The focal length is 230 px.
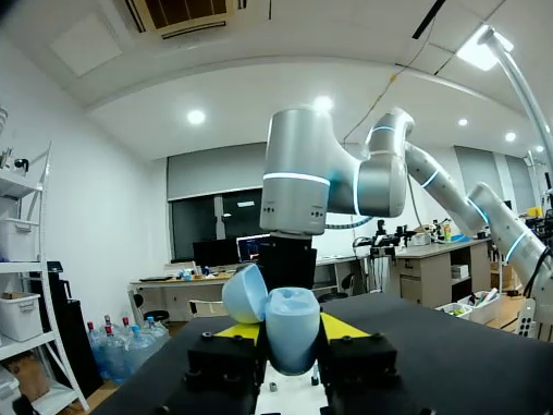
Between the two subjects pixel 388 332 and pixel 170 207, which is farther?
pixel 170 207

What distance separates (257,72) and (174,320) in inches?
123.33

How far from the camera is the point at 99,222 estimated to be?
1885 millimetres

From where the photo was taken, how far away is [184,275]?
90.02 inches

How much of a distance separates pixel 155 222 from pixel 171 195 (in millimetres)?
475

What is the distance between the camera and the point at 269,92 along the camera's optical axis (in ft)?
7.16

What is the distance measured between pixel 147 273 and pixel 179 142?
6.014 feet

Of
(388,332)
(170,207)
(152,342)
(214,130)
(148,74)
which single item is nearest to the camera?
(388,332)

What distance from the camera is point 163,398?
22.1 cm

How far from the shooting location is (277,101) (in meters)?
2.37

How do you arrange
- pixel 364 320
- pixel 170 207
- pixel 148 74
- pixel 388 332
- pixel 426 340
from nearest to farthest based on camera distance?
pixel 426 340 → pixel 388 332 → pixel 364 320 → pixel 148 74 → pixel 170 207

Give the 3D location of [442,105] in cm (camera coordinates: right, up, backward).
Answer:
(215.6, 144.0, -223.9)

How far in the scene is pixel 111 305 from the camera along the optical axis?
1763 mm

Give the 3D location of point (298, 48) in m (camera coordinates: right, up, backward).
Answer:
(0.170, 1.433, -1.688)

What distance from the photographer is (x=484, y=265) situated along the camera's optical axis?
156.1 centimetres

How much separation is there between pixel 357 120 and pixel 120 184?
3170 millimetres

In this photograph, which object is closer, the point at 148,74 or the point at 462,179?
the point at 148,74

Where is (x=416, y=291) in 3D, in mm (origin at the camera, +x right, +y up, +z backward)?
(1177, -688, -1576)

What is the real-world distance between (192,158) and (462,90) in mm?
3893

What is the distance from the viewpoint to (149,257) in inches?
111.19

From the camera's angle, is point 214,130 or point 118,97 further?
point 214,130

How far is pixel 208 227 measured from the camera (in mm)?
3197

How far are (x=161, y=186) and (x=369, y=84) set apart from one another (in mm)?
3114
